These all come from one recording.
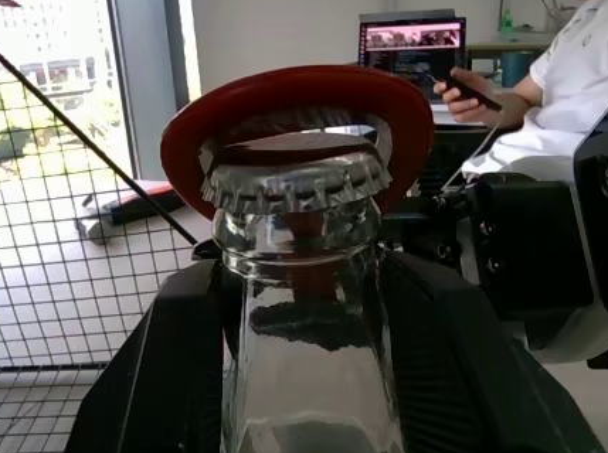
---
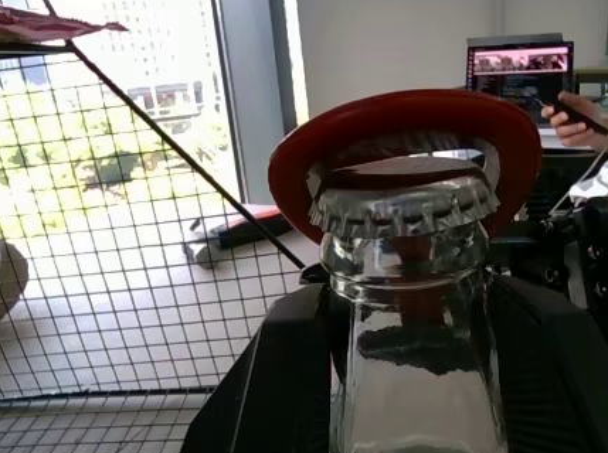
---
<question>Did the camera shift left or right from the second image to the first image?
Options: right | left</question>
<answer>right</answer>
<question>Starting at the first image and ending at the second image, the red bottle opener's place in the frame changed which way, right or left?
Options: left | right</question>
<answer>right</answer>
